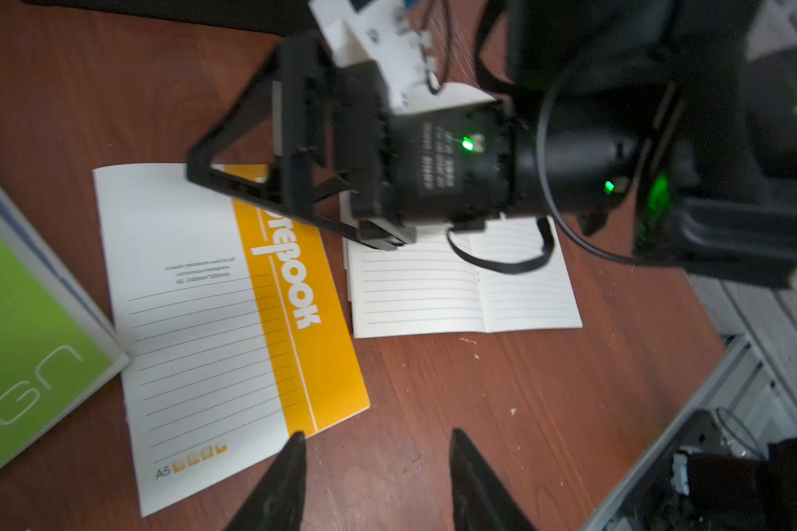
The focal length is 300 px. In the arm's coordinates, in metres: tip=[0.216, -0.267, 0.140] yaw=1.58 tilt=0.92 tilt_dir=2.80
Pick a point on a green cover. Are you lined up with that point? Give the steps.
Green cover: at (28, 359)
Spot straight below the gripper: (304, 417)
Offset right in the image: about -0.141 m
Offset up in the image: about 0.029 m
Image right, in the arm's axes = (cos(yaw), sin(yaw)) = (cos(1.58), sin(1.58)) = (-0.009, 1.000)
Image up, in the arm's axes = (-sin(yaw), cos(yaw)) = (-1.000, -0.009)
Move = offset right * image right + offset up * image up = -0.141 * (-0.009, 1.000) + 0.029 * (-1.000, -0.009) = (-0.028, -0.141) m
Target = tip + move = (0.216, -0.267) + (-0.028, -0.141) = (0.188, -0.408) m
Length of the move = sqrt((-0.028)^2 + (-0.141)^2) = 0.144 m
Lined up (within 0.02 m)? 0.144 >= 0.02, so no
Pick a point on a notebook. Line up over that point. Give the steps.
Notebook: at (244, 370)
Spot straight below the gripper: (304, 417)
Offset right in the image: about -0.041 m
Offset up in the image: about 0.028 m
Image right, in the arm's axes = (cos(yaw), sin(yaw)) = (cos(1.58), sin(1.58)) = (-0.009, 1.000)
Image up, in the arm's axes = (-sin(yaw), cos(yaw)) = (-1.000, -0.009)
Move = offset right * image right + offset up * image up = -0.041 * (-0.009, 1.000) + 0.028 * (-1.000, -0.009) = (-0.028, -0.041) m
Target = tip + move = (0.216, -0.267) + (-0.028, -0.041) = (0.188, -0.308) m
Length of the move = sqrt((-0.028)^2 + (-0.041)^2) = 0.050 m
Already lined up (within 0.02 m)? 0.050 >= 0.02, so no
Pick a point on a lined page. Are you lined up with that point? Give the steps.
Lined page: at (412, 289)
Spot straight below the gripper: (304, 417)
Offset right in the image: about 0.085 m
Offset up in the image: about 0.093 m
Image right, in the arm's axes = (cos(yaw), sin(yaw)) = (cos(1.58), sin(1.58)) = (-0.009, 1.000)
Image up, in the arm's axes = (-sin(yaw), cos(yaw)) = (-1.000, -0.009)
Move = offset right * image right + offset up * image up = 0.085 * (-0.009, 1.000) + 0.093 * (-1.000, -0.009) = (-0.094, 0.084) m
Target = tip + move = (0.216, -0.267) + (-0.094, 0.084) = (0.122, -0.183) m
Length of the move = sqrt((-0.094)^2 + 0.084^2) = 0.126 m
Lined up (within 0.02 m)? 0.126 >= 0.02, so no
